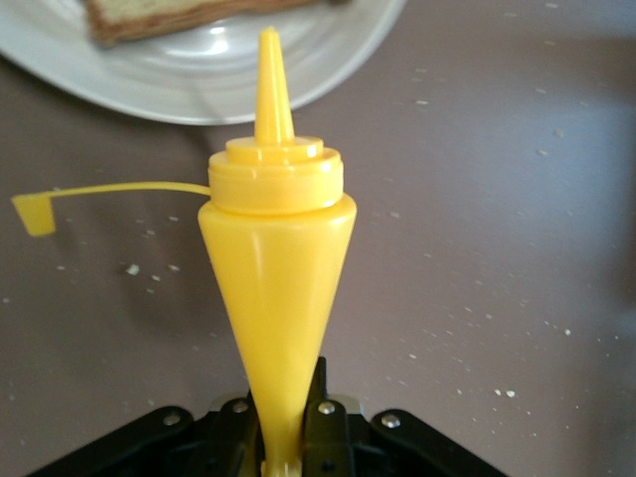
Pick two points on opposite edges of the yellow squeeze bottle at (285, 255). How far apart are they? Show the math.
Physical span ≈ 4.2 cm
Opposite edges: (204, 238), (341, 268)
Span in the image = √((341 - 204)² + (268 - 238)²) = 140 px
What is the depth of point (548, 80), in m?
0.26
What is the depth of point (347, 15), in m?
0.17
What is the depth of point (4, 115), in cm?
15.1
